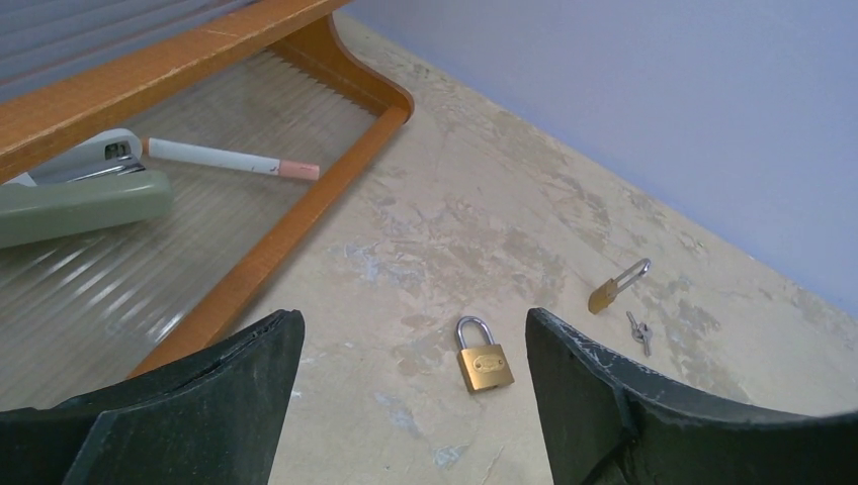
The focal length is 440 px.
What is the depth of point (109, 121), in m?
0.149
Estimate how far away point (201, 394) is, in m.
0.083
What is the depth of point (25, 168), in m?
0.129
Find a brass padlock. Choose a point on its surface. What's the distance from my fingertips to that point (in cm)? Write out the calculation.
Where the fingertips would meet: pixel (412, 320), depth ≈ 14.8 cm
Brass padlock: pixel (487, 373), depth ≈ 32.1 cm
Ahead = object depth - fingertip depth = 32.1 - 14.8 = 17.3 cm
Right of the fingertips ≈ 4.6 cm
Down from the fingertips ≈ 6.9 cm
Distance = √(ahead² + right² + down²) = √(17.3² + 4.6² + 6.9²) = 19.2 cm
